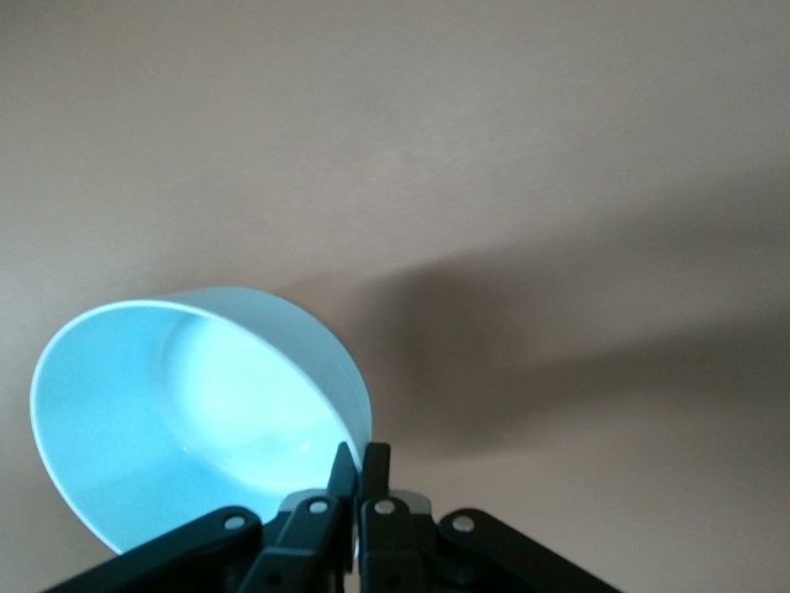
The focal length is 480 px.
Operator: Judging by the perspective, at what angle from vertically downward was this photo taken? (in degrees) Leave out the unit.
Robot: 25
